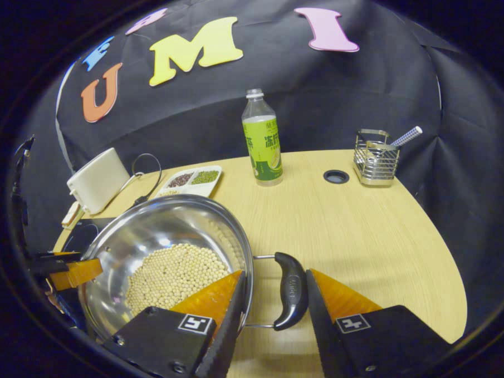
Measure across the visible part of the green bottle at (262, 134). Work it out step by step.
Physical size ≈ 6.0 cm
Edge pixels: (245, 138), (278, 132)
Size in the image = √((278 − 245)² + (138 − 132)²) = 34 px
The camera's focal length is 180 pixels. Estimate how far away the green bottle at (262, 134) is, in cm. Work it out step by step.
Distance from the camera = focal length × physical size ÷ size in the image = 180 × 6.0 ÷ 34 = 31.8 cm
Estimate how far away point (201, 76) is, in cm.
42.0
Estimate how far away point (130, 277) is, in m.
0.197
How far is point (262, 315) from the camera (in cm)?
16.9
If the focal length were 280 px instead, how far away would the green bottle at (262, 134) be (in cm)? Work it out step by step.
Distance from the camera = focal length × physical size ÷ size in the image = 280 × 6.0 ÷ 34 = 49.4 cm
